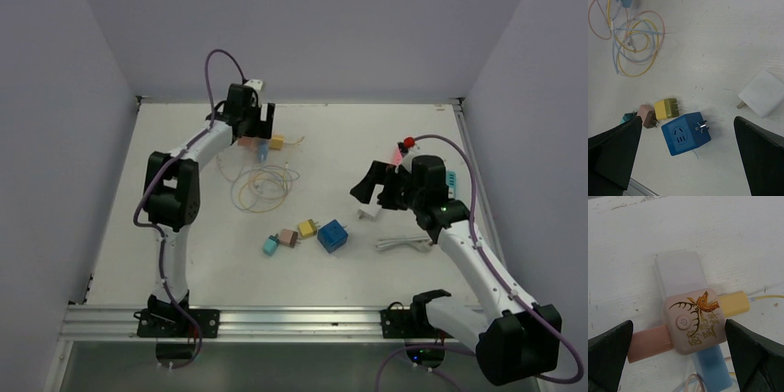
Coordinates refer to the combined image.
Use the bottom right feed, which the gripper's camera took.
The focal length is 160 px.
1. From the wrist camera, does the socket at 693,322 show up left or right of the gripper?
My answer: right.
